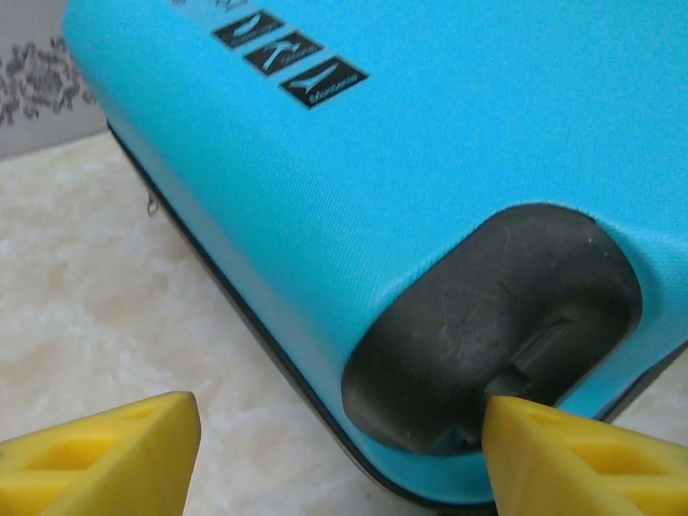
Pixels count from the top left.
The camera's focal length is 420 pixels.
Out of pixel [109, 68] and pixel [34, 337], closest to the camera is pixel [109, 68].
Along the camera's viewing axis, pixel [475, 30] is 16.0 cm out.
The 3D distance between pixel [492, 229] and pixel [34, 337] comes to 36.6 cm.
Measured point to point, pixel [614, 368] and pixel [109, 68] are 23.4 cm apart.
